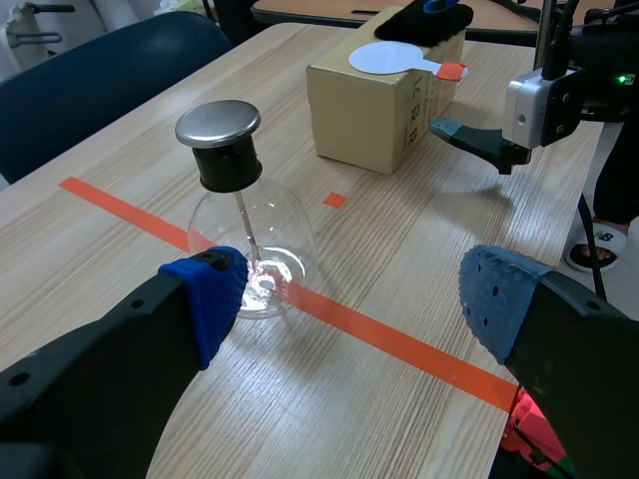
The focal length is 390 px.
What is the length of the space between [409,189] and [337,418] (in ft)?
0.77

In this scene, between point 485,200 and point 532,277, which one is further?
point 485,200

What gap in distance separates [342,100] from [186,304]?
32.6cm

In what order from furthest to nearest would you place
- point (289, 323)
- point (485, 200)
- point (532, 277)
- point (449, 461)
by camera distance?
point (485, 200) → point (289, 323) → point (449, 461) → point (532, 277)

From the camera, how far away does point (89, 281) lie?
1.185 feet

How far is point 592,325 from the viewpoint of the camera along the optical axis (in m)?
0.08

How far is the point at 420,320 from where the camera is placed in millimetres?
295

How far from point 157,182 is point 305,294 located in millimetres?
248

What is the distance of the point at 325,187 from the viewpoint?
412 millimetres

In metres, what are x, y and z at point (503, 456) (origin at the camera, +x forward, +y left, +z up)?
(0.241, -0.112, -0.130)

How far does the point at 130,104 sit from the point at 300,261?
0.46m

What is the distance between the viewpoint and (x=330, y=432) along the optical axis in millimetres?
249

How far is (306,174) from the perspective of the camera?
16.97 inches

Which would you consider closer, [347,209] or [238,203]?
[238,203]

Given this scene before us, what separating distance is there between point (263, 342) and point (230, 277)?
19.4 cm

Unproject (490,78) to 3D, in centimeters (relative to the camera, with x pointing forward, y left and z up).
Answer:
(51.9, -22.4, 22.6)

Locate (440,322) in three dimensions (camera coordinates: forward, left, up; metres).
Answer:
(0.292, -0.088, -0.056)

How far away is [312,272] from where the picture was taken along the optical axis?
0.34 metres

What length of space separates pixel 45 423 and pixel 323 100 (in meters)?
0.38

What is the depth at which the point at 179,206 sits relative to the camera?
1.377 feet

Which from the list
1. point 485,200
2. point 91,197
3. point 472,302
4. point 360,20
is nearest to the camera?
point 472,302

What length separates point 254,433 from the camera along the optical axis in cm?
25.5

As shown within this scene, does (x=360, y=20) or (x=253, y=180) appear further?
(x=360, y=20)
